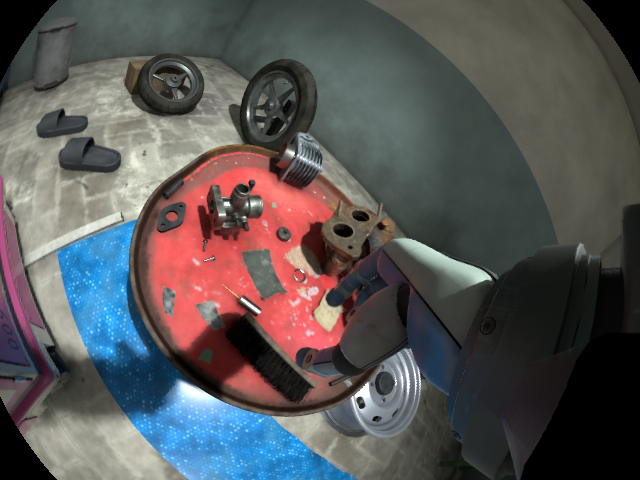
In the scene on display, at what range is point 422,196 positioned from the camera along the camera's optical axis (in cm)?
136.9

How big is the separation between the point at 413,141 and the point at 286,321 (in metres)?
1.359

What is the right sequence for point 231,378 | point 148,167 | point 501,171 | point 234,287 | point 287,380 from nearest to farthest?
1. point 231,378
2. point 287,380
3. point 234,287
4. point 148,167
5. point 501,171

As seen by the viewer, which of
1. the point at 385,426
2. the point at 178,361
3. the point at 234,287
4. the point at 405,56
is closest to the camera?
the point at 178,361

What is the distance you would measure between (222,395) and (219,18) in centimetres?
229.4

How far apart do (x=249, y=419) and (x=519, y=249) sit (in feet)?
6.322

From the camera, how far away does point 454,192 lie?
1.248 m

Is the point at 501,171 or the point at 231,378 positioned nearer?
the point at 231,378

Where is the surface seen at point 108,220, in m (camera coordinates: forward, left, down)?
(0.388, 0.587, -0.054)

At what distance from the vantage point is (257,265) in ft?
1.135

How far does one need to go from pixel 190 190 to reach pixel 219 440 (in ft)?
1.851

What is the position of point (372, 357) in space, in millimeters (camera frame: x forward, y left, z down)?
(74, -21, 46)

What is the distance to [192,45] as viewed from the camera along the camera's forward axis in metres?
1.040

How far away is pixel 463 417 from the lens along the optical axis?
28mm

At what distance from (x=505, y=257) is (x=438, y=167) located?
914 mm

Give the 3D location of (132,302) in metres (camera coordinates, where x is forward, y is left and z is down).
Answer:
(0.364, 0.454, 0.151)

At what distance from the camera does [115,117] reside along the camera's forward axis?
0.509 metres

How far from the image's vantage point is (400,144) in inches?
49.82

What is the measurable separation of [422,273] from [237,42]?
2.288m

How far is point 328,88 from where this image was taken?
1.255m

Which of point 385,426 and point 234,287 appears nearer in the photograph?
point 234,287

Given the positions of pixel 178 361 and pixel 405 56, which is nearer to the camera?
pixel 178 361

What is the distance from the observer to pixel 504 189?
1.056m
